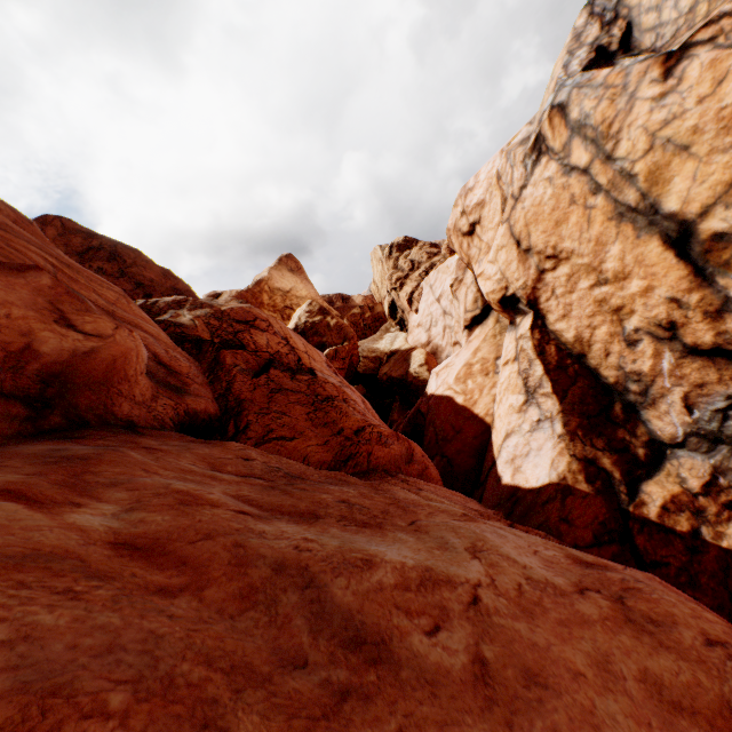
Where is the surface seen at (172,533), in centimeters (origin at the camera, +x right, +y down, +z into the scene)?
(-214, 185, 405)

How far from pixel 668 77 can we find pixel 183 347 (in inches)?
787

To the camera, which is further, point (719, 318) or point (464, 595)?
point (719, 318)

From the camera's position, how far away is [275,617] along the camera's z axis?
3516 mm

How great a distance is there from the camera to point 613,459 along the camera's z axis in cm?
1352

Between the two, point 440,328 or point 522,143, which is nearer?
point 522,143

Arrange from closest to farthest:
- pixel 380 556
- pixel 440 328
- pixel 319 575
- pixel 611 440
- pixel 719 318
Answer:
pixel 319 575
pixel 380 556
pixel 719 318
pixel 611 440
pixel 440 328

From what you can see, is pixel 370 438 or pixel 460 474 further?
pixel 460 474

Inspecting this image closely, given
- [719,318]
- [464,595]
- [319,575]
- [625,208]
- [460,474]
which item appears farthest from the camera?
[460,474]

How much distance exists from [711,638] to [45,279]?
49.5 feet

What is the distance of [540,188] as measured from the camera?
14.8m

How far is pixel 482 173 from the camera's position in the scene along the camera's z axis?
752 inches

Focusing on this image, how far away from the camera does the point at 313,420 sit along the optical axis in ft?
51.6

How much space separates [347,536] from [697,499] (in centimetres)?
1336

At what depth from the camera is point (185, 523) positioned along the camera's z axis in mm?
4301

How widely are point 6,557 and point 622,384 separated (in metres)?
17.2

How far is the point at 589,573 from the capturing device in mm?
6480

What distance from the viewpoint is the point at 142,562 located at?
3475 millimetres

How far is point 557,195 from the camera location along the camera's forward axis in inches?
557

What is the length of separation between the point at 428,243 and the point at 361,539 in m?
58.9

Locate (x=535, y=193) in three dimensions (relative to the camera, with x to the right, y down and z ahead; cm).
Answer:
(695, -705, 1498)

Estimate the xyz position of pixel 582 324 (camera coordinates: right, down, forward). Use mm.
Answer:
(8726, -1681, 14734)

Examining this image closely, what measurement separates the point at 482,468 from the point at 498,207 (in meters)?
12.9
